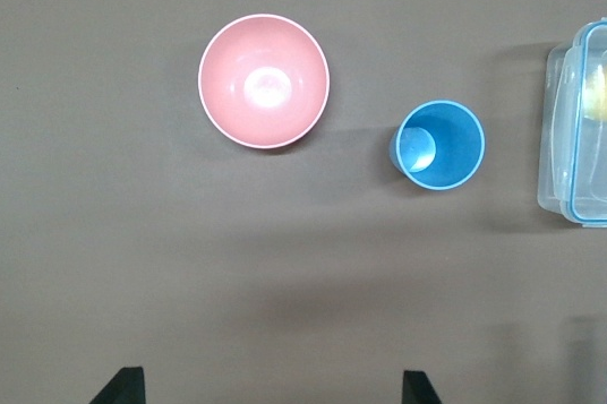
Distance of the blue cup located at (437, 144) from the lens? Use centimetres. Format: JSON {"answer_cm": 50.4}
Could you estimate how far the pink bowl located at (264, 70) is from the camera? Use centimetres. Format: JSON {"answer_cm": 48.7}
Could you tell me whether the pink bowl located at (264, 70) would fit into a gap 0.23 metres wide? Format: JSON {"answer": true}
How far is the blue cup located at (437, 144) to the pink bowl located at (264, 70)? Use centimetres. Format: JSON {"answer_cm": 21.4}
